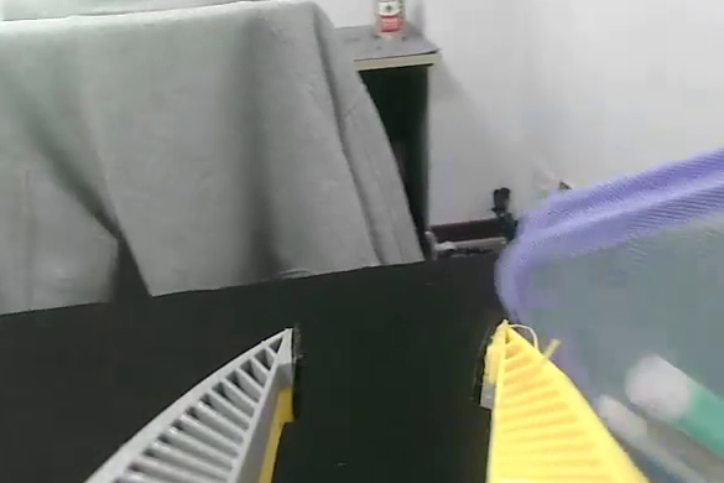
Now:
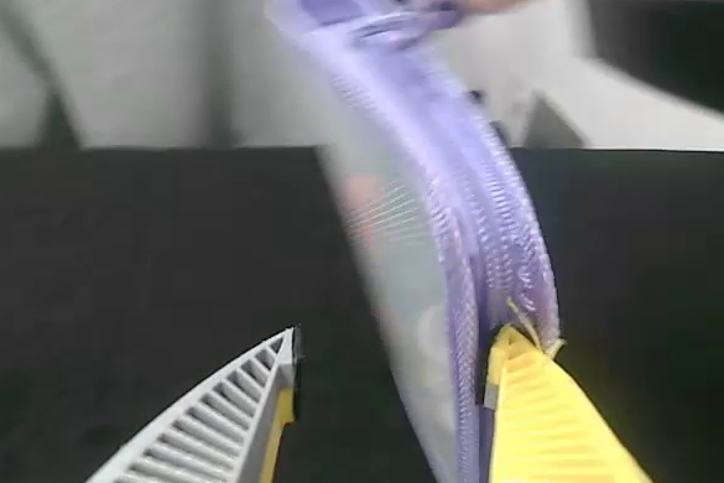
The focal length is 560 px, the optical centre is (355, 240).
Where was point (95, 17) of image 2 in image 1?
[155, 185]
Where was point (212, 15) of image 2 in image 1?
[252, 170]
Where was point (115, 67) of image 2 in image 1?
[173, 223]
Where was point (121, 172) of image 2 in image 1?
[184, 315]
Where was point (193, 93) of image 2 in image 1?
[241, 236]
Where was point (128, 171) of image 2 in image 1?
[189, 313]
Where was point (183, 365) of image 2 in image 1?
out of view
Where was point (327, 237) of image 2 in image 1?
[370, 353]
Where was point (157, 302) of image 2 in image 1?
hidden
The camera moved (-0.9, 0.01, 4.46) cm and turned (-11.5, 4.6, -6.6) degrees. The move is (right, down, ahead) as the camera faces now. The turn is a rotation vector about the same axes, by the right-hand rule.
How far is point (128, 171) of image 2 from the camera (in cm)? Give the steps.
Same point in image 1: (189, 313)
Lens distortion: small
Corrected for the turn = (189, 313) rotated by (11.5, -4.6, 6.6) degrees = (138, 178)
Parallax in x = 138 - 128 = 10 px
Pixels from centre = 138 - 355 = -217 px
Depth = (focal length × move right - pixels from centre × move ahead) / parallax = (560 × (-0.9) - (-217) × 4.46) / 10 = (-504 - (-967.82)) / 10 = 463.82 / 10 = 46.4 cm
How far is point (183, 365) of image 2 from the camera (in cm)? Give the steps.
Same point in image 1: out of view, so can't triangulate
Depth by eye ≈ 32.0 cm
